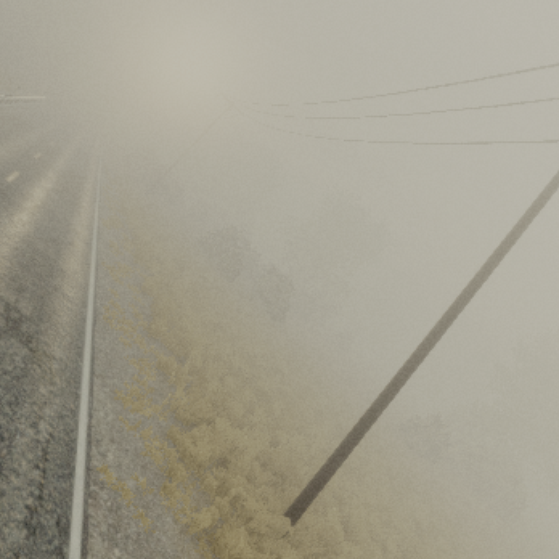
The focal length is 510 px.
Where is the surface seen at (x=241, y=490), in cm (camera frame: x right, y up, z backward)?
(-75, -416, -1149)

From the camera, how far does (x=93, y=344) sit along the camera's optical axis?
1233 cm

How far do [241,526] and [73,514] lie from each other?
4.52 meters

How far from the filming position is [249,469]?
13185 mm

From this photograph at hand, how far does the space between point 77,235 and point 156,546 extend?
12.6m

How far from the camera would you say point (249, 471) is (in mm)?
12980

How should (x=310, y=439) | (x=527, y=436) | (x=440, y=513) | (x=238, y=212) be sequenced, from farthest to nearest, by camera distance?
(x=238, y=212) > (x=527, y=436) > (x=440, y=513) > (x=310, y=439)

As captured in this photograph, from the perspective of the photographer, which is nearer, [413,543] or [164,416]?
[164,416]

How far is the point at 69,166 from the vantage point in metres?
29.3

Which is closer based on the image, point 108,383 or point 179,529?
point 179,529

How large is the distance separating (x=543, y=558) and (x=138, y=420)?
33103mm

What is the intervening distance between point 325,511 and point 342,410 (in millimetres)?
11919

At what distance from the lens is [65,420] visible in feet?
29.1

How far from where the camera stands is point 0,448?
7.20m

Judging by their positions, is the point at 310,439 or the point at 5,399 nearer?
the point at 5,399

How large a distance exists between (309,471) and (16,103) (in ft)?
111

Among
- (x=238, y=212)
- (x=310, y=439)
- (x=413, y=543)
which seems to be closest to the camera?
(x=413, y=543)

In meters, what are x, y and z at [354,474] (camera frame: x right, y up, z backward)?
(2.58, -6.42, -18.97)

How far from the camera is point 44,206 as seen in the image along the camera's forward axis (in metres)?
18.1

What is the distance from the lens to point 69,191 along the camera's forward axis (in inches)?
924
